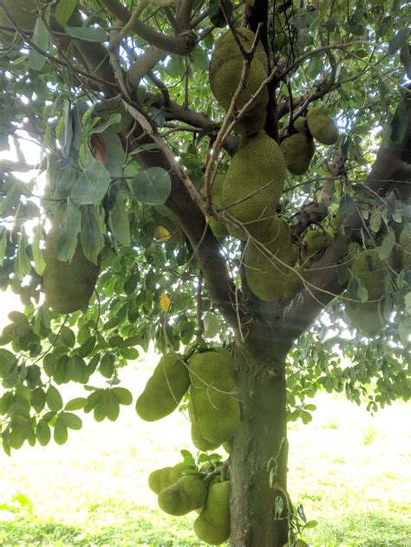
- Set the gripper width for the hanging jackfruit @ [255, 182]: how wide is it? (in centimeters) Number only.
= 22
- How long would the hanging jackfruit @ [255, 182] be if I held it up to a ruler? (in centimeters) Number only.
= 40
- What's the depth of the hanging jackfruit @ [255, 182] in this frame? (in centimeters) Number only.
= 285
